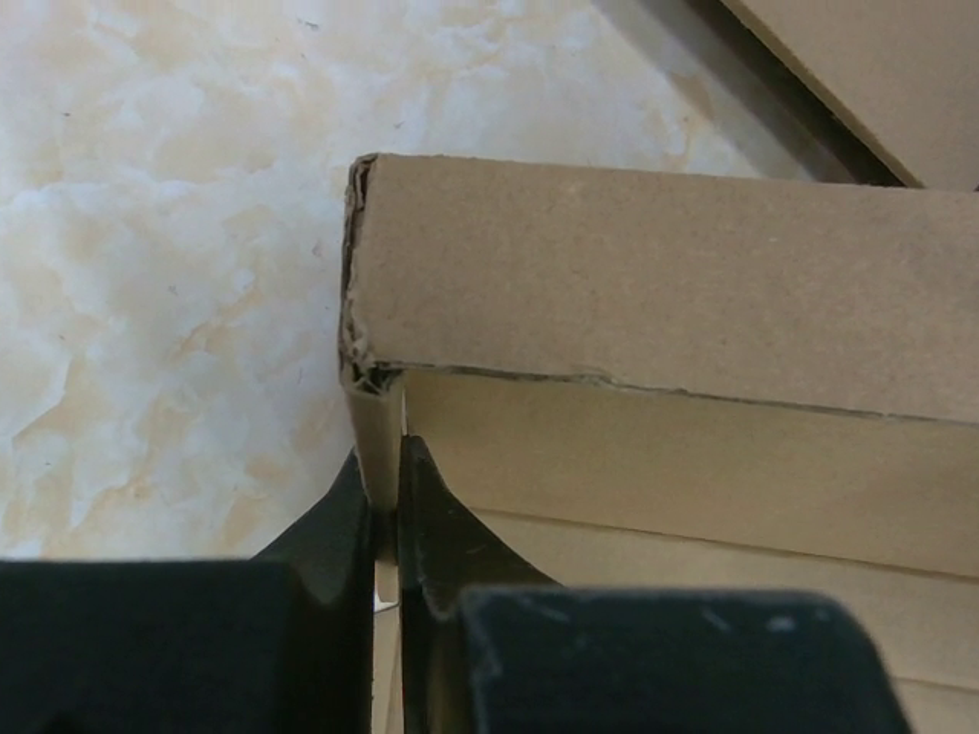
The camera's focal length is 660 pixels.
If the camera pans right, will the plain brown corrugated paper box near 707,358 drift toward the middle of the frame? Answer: yes
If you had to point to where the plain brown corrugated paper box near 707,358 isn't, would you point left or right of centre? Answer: left
